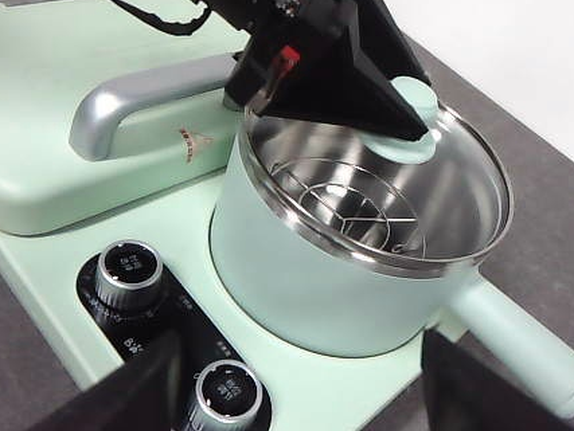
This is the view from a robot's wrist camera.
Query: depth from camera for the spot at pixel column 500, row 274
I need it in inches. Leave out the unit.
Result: 20.2
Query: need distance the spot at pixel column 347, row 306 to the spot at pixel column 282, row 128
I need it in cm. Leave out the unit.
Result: 11.7
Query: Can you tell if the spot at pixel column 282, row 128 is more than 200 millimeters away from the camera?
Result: yes
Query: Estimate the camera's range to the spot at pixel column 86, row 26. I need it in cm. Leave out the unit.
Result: 42.2
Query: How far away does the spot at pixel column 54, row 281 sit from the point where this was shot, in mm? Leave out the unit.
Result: 322
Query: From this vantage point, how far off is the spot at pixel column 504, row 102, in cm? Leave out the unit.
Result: 71.0
